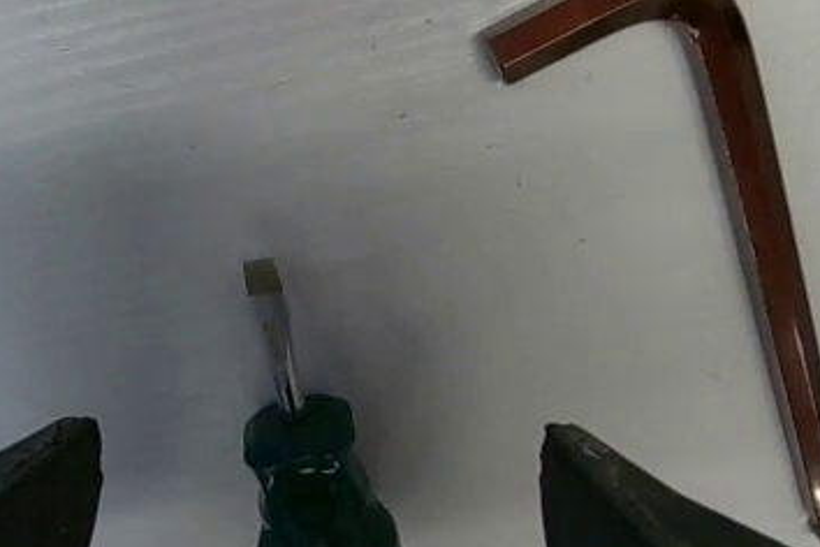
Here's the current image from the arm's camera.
1. Is the hex key at pixel (x=605, y=5) left or right of the gripper, and by how much? I need it in millimeters. Use signs: + is left.
-52
2. tool tip to the screwdriver at pixel (x=327, y=541), distance please
I need it in millimeters.
55
3. Tool tip moves 100 millimeters along its heading. Still short of the hex key at pixel (x=605, y=5) afterwards? (yes/no)
No
